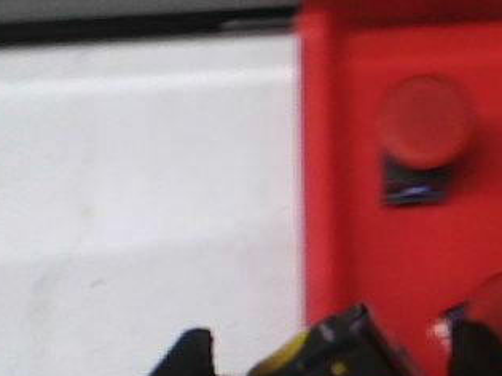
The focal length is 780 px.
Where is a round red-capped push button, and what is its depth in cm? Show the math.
Pixel: (426, 115)
Edge pixels: (378, 122), (474, 122)
Size in pixels = 474 − 378 = 96 px
Real size ≈ 3.6 cm
Depth = focal length × real size ÷ size in pixels = 780 × 3.6 ÷ 96 = 29.2 cm
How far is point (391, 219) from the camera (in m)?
0.36
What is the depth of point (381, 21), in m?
0.38
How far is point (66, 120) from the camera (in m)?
0.38
